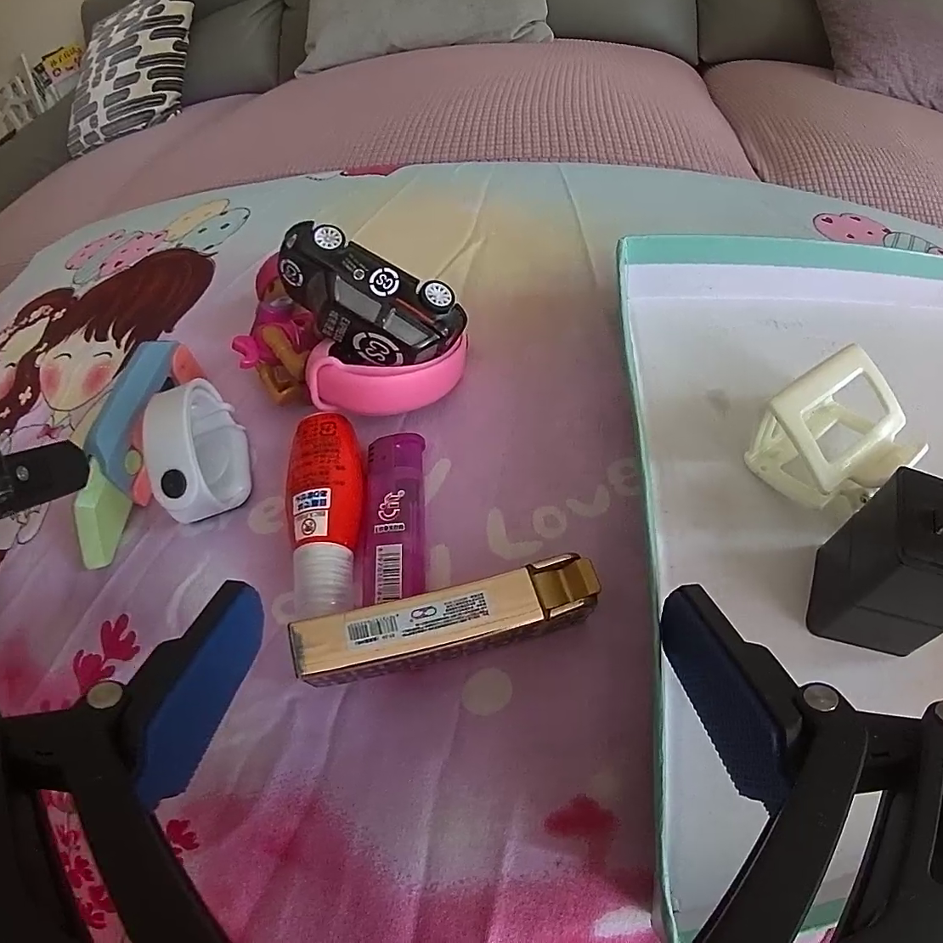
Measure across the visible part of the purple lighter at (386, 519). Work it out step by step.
Actual span ~ 1.9 cm
Edges: (365, 519), (424, 519)
Span in pixels = 424 - 365 = 59 px
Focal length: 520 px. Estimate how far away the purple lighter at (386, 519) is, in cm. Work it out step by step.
Depth = focal length * actual span / span in pixels = 520 * 1.9 / 59 = 16.7 cm
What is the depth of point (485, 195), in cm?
28.6
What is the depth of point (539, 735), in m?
0.122
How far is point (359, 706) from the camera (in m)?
0.134
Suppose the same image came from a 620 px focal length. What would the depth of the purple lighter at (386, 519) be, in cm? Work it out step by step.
Depth = focal length * actual span / span in pixels = 620 * 1.9 / 59 = 20.0 cm
